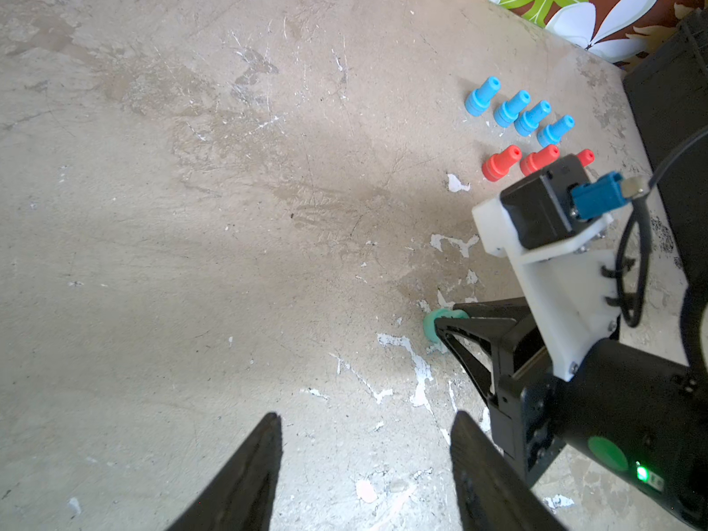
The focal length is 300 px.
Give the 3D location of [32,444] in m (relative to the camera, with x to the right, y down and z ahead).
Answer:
(-0.168, 0.088, 0.167)

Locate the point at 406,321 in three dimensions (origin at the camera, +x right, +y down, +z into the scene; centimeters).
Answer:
(4.6, 4.5, 25.4)

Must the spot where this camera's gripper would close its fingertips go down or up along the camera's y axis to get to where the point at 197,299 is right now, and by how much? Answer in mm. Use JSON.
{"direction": "up", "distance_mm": 27}

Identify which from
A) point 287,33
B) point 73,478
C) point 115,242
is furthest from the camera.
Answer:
point 287,33

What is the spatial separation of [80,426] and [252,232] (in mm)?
142

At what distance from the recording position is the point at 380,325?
0.246 meters

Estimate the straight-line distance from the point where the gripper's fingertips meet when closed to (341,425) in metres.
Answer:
0.135

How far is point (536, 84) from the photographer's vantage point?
427mm

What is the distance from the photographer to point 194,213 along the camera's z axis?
22.2 cm

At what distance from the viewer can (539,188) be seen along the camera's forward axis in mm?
125

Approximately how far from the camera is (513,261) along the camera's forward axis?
14.5 centimetres

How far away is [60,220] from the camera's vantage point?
0.196 metres

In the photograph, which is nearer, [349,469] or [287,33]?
[349,469]

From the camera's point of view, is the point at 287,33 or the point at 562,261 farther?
the point at 287,33

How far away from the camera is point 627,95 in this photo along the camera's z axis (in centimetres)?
51.7

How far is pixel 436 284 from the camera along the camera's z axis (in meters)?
0.275

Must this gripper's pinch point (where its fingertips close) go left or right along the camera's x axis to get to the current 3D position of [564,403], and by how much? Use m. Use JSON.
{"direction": "right", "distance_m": 0.099}

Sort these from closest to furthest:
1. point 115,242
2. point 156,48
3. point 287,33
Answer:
point 115,242, point 156,48, point 287,33

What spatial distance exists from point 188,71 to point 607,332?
0.340 metres

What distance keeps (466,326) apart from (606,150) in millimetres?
457

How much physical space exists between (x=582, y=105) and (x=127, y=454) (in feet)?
2.180

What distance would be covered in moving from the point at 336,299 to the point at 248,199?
10.1cm

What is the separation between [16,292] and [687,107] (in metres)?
0.792

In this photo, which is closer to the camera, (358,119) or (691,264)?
(358,119)

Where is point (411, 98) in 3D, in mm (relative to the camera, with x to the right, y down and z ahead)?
(65, -176, 329)

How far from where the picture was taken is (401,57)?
342mm

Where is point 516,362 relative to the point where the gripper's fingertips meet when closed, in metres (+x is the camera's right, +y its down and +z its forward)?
(0.083, 0.000, 0.061)
